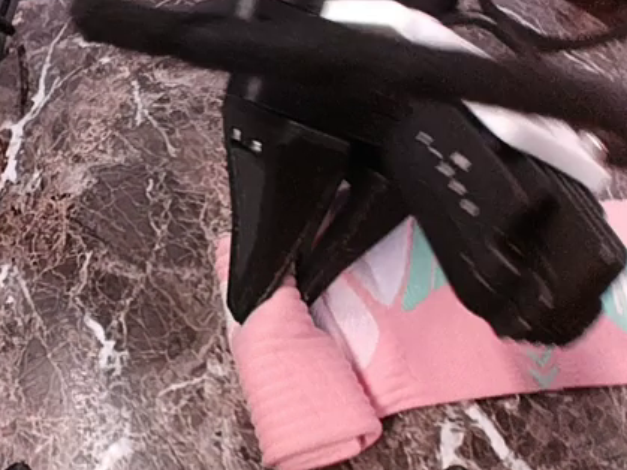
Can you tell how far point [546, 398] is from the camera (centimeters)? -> 18.1cm
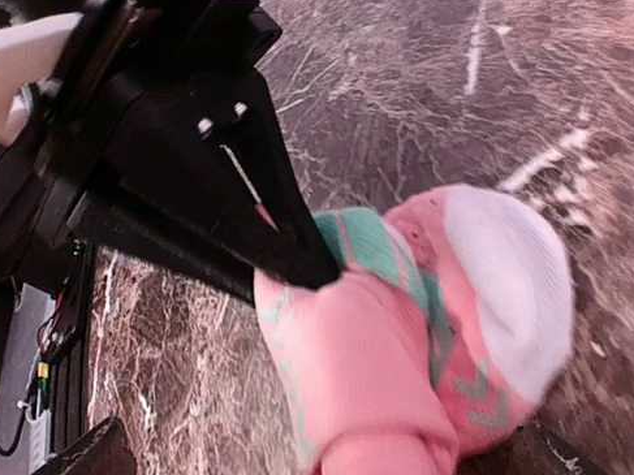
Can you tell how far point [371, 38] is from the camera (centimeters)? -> 25.3cm
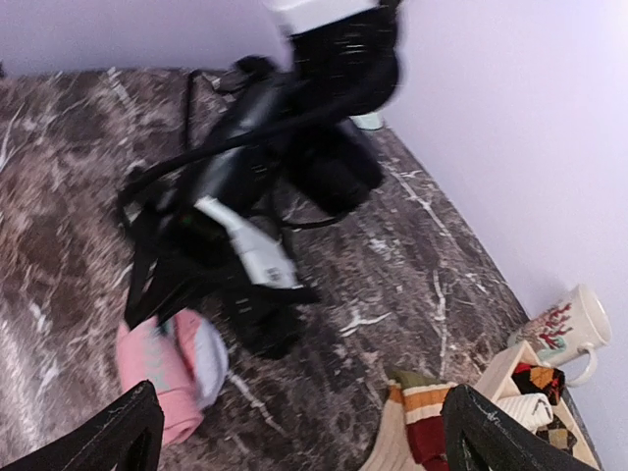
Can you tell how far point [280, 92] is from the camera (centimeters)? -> 21.1cm
